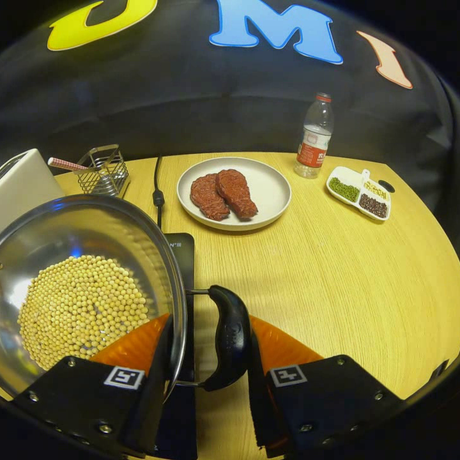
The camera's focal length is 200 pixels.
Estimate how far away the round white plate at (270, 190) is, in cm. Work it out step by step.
Actual size ≈ 20.6 cm
Edge pixels: (177, 194), (291, 194)
Size in the image = 291 − 177 = 114 px
Depth = focal length × actual size / size in the image = 200 × 20.6 / 114 = 36.1 cm
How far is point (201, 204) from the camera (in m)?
0.337
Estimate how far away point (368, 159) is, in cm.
46.4
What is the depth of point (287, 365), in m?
0.069
